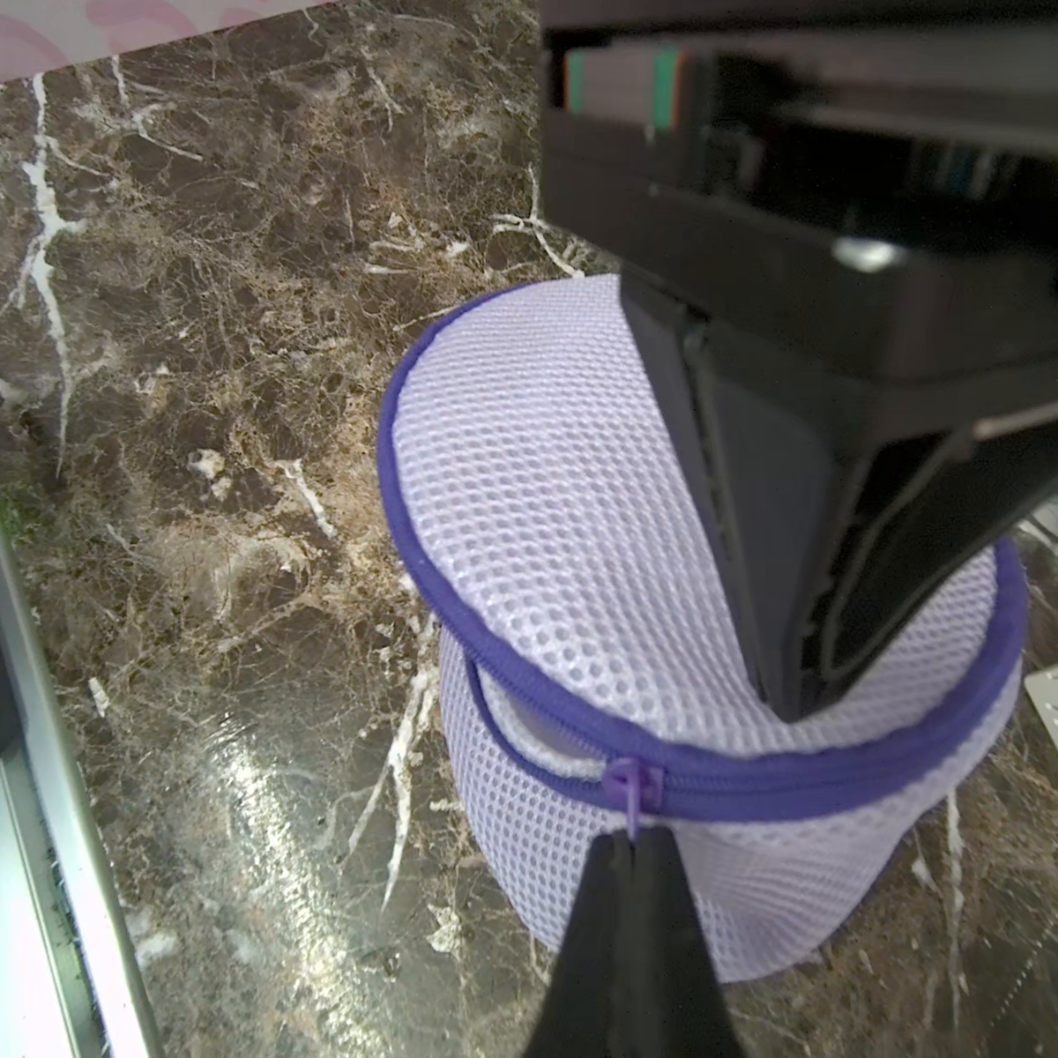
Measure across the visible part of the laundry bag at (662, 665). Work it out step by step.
Real size ≈ 12.6 cm
Edges: (380, 475), (905, 830)
Size in the image = √((905 − 380)² + (830 − 475)²) = 634 px
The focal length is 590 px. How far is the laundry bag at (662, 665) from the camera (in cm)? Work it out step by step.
Depth = focal length × real size ÷ size in the image = 590 × 12.6 ÷ 634 = 11.7 cm
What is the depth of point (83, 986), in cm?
19.7
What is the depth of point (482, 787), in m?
0.14
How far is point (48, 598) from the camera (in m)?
0.24
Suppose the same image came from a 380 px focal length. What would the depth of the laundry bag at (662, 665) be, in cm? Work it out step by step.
Depth = focal length × real size ÷ size in the image = 380 × 12.6 ÷ 634 = 7.6 cm
